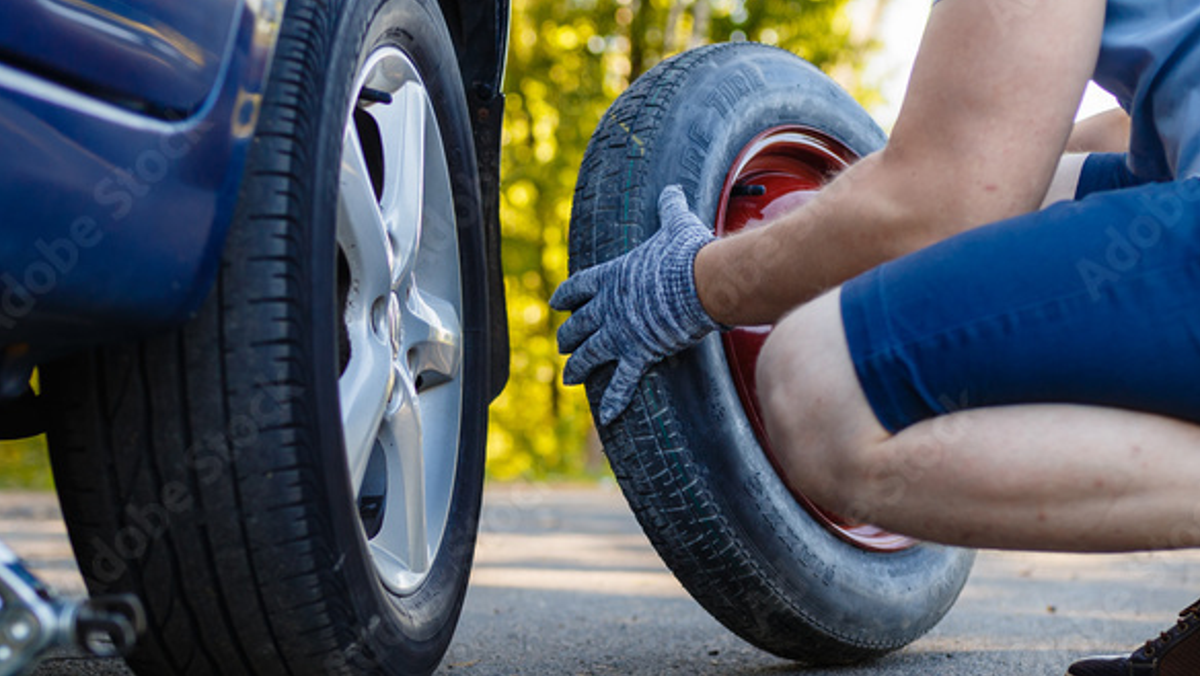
Depth of the gray work glove seen at (635,307) from the viewer?
[A] 4.49 metres
[B] 2.80 metres
[C] 1.09 metres
[D] 1.75 metres
Answer: [D] 1.75 metres
Depth of the car's rear wheel seen at (305,379) from the viewer?
[A] 1.43 metres
[B] 3.76 metres
[C] 2.32 metres
Answer: [A] 1.43 metres
Depth of point (33,60) from the viewer?
[A] 0.69 metres
[B] 3.76 metres
[C] 1.21 metres
[D] 2.14 metres
Answer: [C] 1.21 metres
Depth of point (950,77) from the viewer?
[A] 1.54 metres
[B] 3.01 metres
Answer: [A] 1.54 metres
Depth of point (730,549) from the viewer?
[A] 8.70 metres
[B] 3.03 metres
[C] 5.13 metres
[D] 1.79 metres
Answer: [D] 1.79 metres
Depth of point (327,656) from the viewer?
[A] 1.50 metres
[B] 3.12 metres
[C] 0.72 metres
Answer: [A] 1.50 metres
Estimate the true distance between the gray work glove seen at (635,307) and the car's rear wheel seen at (305,379).
[A] 0.40 metres
[B] 0.18 metres
[C] 0.04 metres
[D] 0.08 metres
Answer: [A] 0.40 metres
What is the Euclidean distance between point (950,77) and point (730,549)?
[A] 0.46 metres
[B] 0.26 metres
Answer: [A] 0.46 metres
